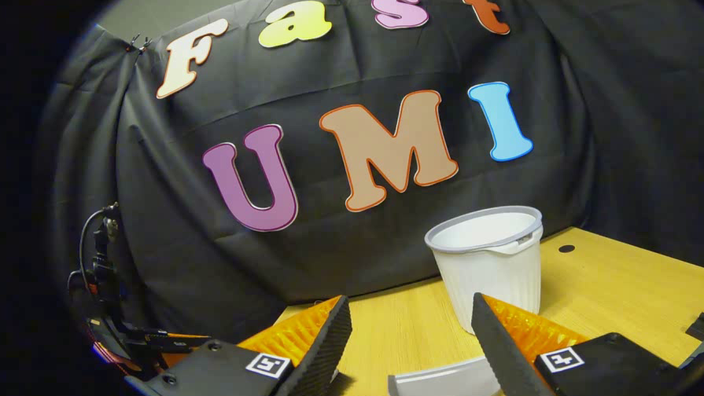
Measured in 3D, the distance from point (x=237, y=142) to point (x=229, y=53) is 346 millimetres.
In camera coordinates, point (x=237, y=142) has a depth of 644 millimetres.
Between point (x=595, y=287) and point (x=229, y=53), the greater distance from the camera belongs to point (x=229, y=53).
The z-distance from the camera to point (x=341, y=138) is 647 millimetres.
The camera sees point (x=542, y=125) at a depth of 613 millimetres.
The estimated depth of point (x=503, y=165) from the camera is 656 millimetres.
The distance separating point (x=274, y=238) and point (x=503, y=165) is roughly 733 millimetres.
